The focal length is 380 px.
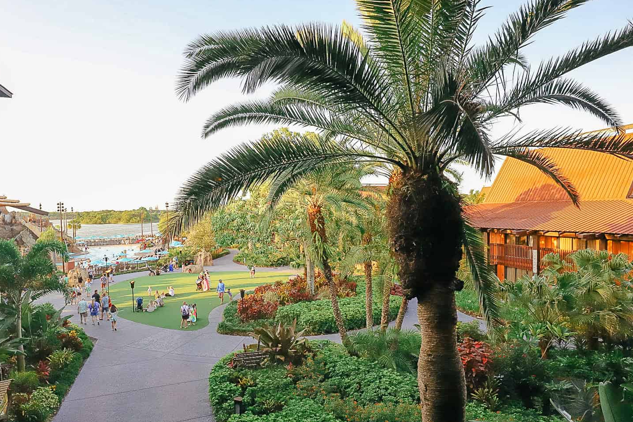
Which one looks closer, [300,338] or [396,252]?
[396,252]

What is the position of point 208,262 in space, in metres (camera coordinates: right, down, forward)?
(-10.24, 4.86, 34.99)

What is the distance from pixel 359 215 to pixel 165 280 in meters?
20.0

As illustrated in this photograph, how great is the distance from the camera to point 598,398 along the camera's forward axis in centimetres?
630

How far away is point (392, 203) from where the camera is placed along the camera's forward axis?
5.27 meters

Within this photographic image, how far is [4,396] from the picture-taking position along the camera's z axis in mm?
7126

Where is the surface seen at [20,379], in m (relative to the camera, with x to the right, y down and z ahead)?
(-7.02, 4.01, 8.50)

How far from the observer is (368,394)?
7826 millimetres

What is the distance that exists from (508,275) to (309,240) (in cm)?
1232

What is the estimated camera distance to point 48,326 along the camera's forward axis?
36.9ft

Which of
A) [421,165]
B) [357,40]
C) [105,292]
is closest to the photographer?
[421,165]

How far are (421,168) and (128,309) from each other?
18895mm

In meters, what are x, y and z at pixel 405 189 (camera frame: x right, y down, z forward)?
(1.16, -0.28, 4.99)

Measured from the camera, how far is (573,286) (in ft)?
34.2

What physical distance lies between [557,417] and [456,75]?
652cm

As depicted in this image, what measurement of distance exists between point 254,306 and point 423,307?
12.1m

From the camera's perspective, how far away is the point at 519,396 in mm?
8261

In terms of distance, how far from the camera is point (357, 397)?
7.99m

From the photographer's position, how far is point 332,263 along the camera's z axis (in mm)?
18552

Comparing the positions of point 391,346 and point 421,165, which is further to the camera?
point 391,346

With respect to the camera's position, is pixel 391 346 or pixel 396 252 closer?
pixel 396 252

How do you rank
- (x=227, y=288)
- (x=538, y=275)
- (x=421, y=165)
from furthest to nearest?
(x=227, y=288) → (x=538, y=275) → (x=421, y=165)

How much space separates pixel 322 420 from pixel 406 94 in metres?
5.78
